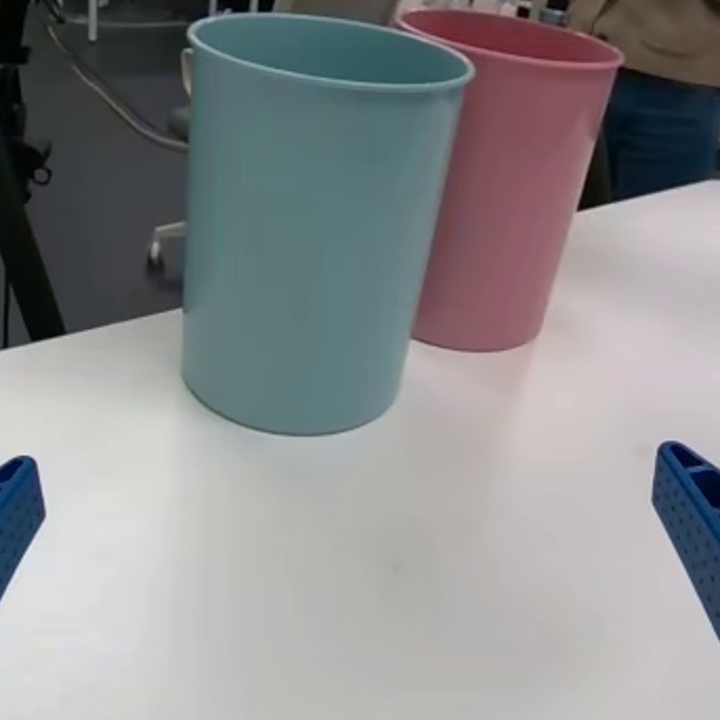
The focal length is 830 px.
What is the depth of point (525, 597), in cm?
38.5
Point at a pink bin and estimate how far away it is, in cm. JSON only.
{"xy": [527, 126], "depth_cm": 49.5}
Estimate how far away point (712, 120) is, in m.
1.431
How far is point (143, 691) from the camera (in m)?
0.311
